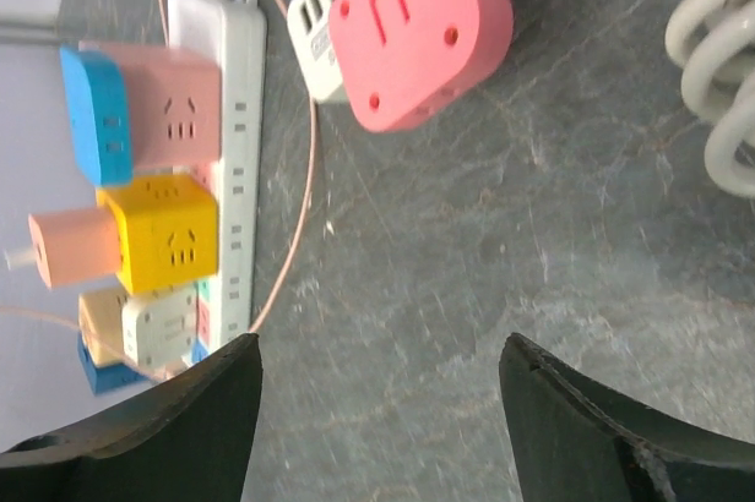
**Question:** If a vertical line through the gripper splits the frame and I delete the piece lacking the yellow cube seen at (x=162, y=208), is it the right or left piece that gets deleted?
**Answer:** right

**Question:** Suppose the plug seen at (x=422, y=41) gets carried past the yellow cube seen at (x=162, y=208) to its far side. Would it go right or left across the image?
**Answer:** left

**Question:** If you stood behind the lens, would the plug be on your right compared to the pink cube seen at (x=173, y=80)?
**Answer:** yes

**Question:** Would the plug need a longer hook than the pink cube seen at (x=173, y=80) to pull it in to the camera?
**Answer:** no

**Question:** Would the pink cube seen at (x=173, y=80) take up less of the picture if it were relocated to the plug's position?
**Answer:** no

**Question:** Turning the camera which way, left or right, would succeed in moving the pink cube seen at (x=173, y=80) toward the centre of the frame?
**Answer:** left

